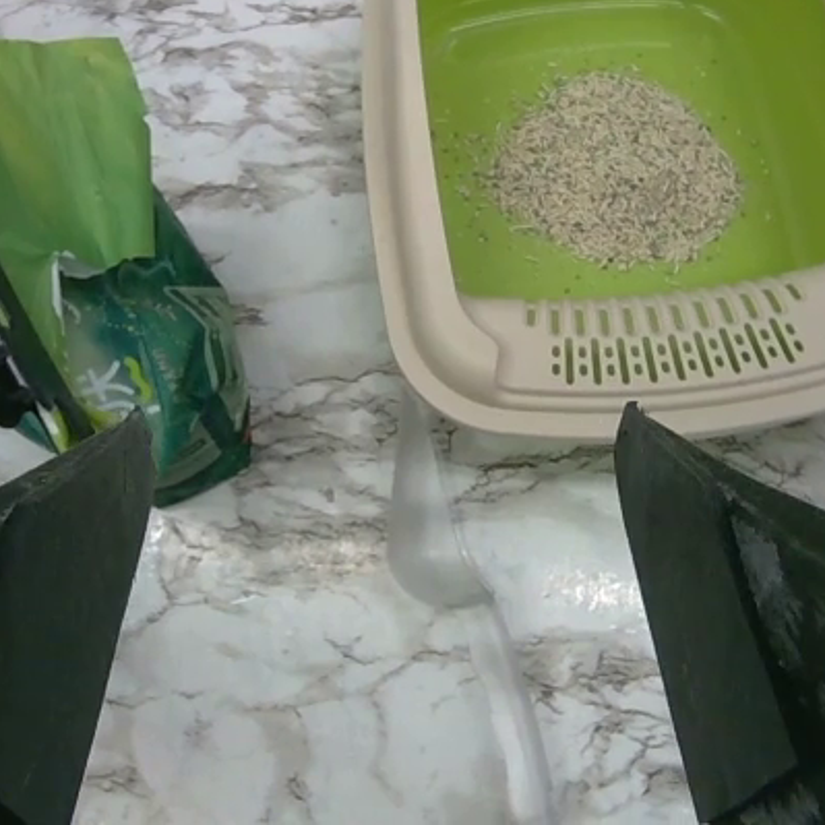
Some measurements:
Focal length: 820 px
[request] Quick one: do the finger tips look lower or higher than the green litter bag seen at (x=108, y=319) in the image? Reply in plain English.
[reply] In the image, the finger tips appear lower than the green litter bag seen at (x=108, y=319).
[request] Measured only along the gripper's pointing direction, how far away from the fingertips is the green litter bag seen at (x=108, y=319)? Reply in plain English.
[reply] Along the tool axis, the green litter bag sits beyond the tool tip by 172 millimetres.
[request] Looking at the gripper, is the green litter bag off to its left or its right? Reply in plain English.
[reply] In the photo, the green litter bag is found to the left of the gripper.
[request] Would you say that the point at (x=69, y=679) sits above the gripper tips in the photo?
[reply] No.
